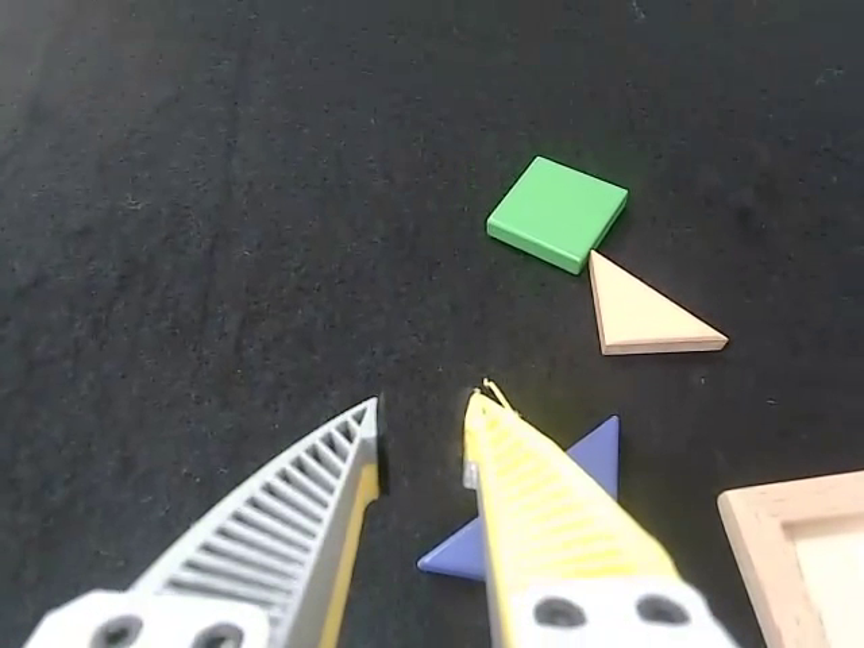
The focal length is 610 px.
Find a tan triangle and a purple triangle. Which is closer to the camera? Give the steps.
Tan triangle: at (640, 320), depth: about 18.3 cm
Purple triangle: at (461, 559), depth: about 15.4 cm
Depths: 15.4 < 18.3
Answer: purple triangle
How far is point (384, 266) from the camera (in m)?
0.211
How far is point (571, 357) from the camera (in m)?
0.186
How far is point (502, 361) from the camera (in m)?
0.188
